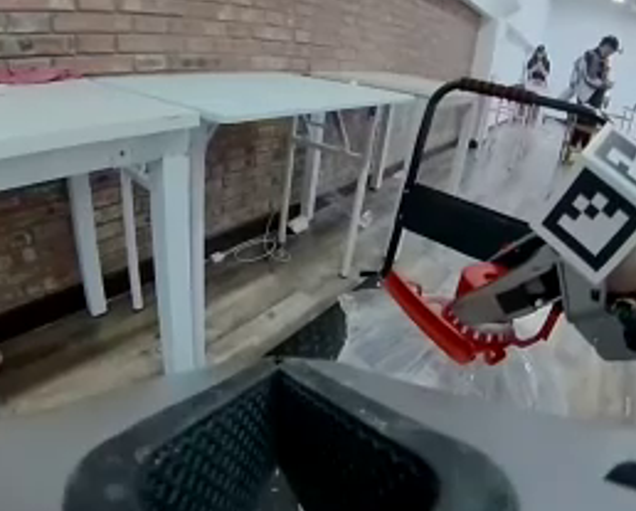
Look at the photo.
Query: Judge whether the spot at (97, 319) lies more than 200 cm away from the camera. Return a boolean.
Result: false
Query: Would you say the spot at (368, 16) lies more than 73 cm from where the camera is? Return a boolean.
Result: true
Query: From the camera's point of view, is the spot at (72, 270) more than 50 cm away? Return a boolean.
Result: true
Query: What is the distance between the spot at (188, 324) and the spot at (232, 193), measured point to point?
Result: 83.7 cm
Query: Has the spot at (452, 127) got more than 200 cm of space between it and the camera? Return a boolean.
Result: true
